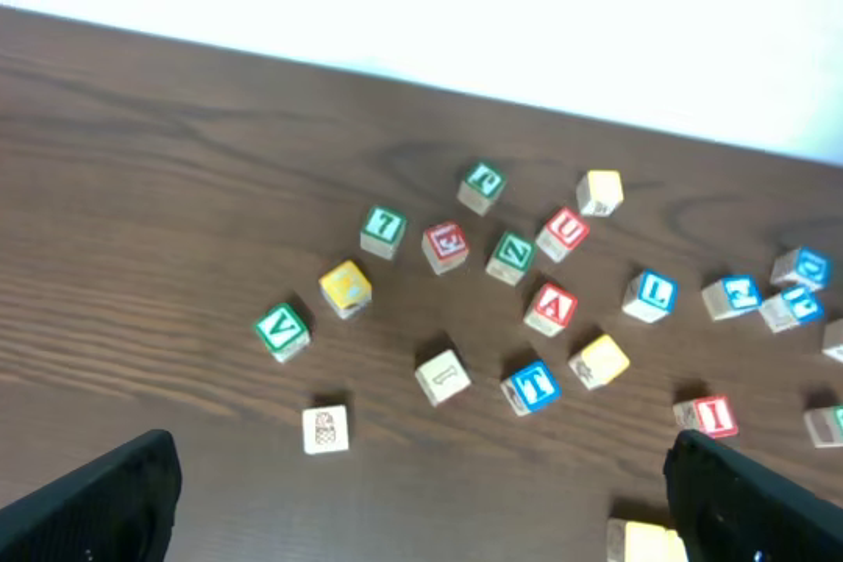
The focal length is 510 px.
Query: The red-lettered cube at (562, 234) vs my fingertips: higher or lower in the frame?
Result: Higher.
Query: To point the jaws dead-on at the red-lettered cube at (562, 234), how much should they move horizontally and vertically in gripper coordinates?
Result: 12.5 cm right and 8.5 cm down.
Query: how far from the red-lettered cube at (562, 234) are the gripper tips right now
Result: 37.5 cm.
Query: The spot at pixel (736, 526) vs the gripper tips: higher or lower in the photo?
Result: Lower.
